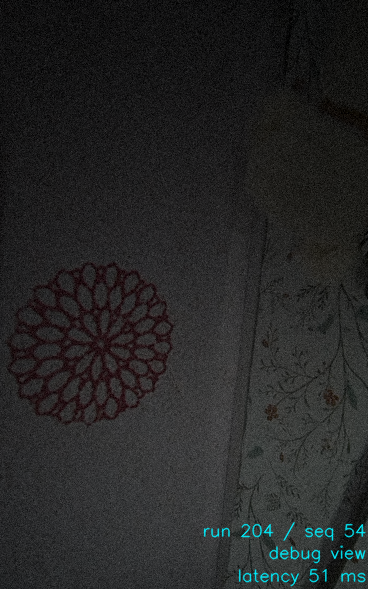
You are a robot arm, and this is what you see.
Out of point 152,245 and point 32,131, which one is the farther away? point 152,245
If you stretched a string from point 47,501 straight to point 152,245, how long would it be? approximately 28.5 centimetres
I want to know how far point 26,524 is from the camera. approximately 34.4 centimetres
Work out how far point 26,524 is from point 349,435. approximately 30.6 centimetres
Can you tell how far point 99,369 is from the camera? approximately 38.0 centimetres
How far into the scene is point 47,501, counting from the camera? approximately 35.6 centimetres
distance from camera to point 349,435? approximately 33.7 centimetres
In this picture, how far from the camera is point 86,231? approximately 36.3 centimetres
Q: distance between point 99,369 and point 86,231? approximately 14.3 centimetres
